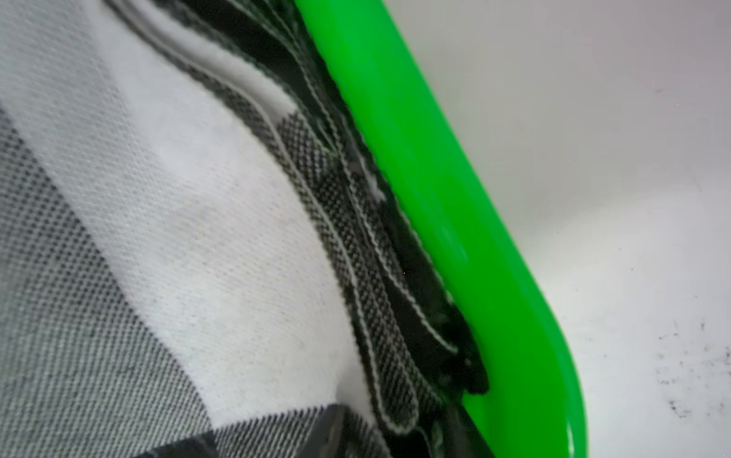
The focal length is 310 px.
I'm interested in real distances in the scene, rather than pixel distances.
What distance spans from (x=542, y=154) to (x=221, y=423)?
174mm

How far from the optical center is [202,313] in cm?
9.5

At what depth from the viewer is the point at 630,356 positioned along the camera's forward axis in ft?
0.48

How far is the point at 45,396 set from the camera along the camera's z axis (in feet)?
0.32

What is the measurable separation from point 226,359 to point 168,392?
0.084ft

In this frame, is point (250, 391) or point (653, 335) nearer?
point (250, 391)

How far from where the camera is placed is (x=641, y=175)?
14.1cm

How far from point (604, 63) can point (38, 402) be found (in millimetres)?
247

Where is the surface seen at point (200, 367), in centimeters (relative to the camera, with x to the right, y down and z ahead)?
(-5.3, 4.2, 10.3)

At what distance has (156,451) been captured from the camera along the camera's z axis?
10.9cm

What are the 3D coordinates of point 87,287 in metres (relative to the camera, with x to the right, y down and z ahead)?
(-0.078, 0.016, 0.093)

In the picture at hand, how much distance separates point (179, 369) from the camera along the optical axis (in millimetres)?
104

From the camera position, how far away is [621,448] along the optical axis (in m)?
0.15

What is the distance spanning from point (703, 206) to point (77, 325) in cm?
24.9

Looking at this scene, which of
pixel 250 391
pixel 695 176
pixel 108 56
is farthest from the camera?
pixel 695 176

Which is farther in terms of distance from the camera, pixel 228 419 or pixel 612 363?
pixel 612 363

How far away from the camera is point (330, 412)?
86mm

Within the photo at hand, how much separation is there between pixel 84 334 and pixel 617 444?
23.7 cm

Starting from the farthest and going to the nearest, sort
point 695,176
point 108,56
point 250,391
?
point 695,176 → point 250,391 → point 108,56

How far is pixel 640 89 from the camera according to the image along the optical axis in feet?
0.46

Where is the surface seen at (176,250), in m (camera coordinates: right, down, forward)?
(-0.052, 0.006, 0.090)

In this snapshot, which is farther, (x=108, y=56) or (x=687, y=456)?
(x=687, y=456)

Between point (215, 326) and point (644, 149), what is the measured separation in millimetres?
195
